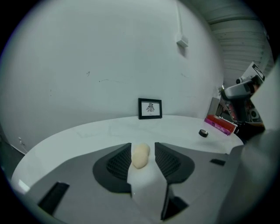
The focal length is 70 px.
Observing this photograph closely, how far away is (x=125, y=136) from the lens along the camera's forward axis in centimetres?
21.9

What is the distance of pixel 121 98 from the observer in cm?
32.7

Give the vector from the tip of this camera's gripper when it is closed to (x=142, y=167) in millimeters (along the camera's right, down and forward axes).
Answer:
(-4, 71, 14)

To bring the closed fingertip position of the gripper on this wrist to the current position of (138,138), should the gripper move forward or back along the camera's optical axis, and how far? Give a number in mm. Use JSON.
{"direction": "forward", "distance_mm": 107}

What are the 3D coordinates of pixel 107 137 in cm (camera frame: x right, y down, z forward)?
(-11.0, 8.5, 19.8)

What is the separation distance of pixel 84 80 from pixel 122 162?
359 mm

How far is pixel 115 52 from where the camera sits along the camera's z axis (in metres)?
0.239

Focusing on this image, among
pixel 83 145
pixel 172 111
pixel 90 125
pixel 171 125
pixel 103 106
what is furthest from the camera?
pixel 172 111

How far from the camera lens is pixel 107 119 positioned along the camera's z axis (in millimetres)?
300

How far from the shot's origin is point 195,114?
642mm

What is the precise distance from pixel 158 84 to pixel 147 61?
149mm

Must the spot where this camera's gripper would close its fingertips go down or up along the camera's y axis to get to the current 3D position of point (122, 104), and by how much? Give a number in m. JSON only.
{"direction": "up", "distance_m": 0.091}

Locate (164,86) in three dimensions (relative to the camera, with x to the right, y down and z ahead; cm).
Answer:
(15.3, -16.2, 39.0)

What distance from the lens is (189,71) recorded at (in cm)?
41.5

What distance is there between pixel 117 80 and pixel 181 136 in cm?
39.2

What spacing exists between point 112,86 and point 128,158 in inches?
12.16

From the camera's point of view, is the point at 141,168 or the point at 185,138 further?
the point at 185,138

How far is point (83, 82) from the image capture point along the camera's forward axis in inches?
9.28

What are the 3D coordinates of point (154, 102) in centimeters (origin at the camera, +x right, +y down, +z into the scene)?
(8.2, -5.6, 38.9)

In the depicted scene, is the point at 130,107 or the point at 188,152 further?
the point at 130,107

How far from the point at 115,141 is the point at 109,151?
14.0cm

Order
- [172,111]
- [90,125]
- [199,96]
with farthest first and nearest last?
[199,96], [172,111], [90,125]

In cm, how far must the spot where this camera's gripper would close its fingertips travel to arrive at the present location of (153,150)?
9.6

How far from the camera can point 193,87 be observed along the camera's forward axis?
0.494m

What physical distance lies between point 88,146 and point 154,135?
8.82 inches

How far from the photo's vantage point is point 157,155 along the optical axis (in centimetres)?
8.5
